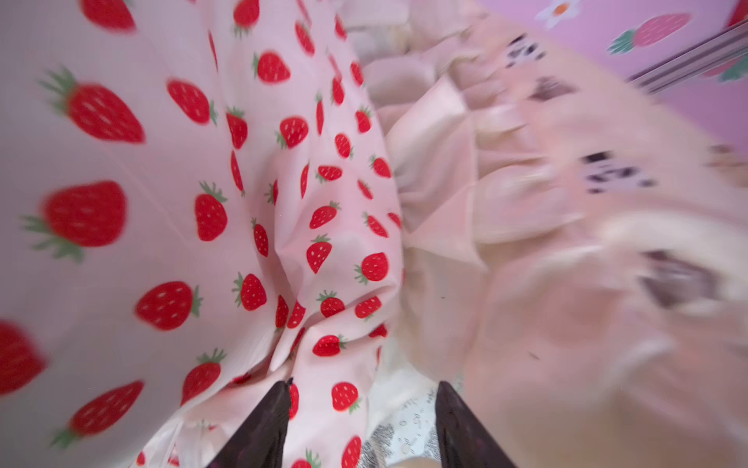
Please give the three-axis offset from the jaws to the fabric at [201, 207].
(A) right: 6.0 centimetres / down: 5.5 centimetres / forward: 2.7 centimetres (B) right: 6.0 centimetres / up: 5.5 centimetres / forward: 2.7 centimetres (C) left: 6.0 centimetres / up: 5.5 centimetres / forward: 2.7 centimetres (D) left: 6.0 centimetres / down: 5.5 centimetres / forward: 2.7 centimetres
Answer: (C)
